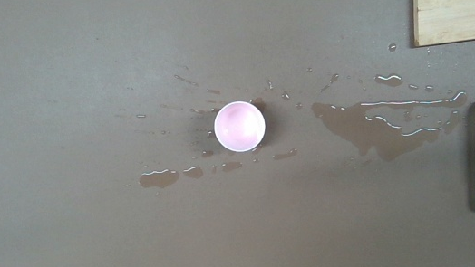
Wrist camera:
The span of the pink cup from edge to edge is 0.080 metres.
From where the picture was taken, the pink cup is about 0.580 metres away.
